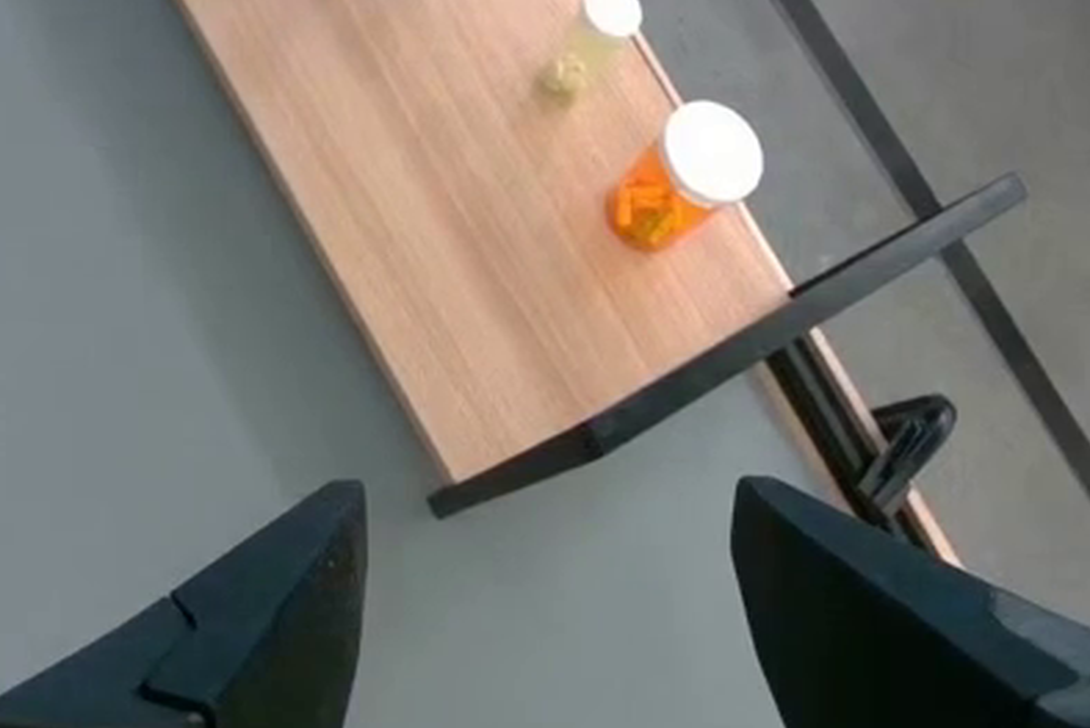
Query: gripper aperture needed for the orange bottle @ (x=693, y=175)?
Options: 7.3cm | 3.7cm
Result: 3.7cm
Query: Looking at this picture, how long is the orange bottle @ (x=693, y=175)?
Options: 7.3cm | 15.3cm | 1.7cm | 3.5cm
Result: 7.3cm
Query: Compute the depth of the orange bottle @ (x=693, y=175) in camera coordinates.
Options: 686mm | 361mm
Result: 361mm
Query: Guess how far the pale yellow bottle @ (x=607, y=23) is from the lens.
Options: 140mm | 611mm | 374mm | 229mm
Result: 374mm
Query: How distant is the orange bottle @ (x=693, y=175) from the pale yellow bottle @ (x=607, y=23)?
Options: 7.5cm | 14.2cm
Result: 7.5cm
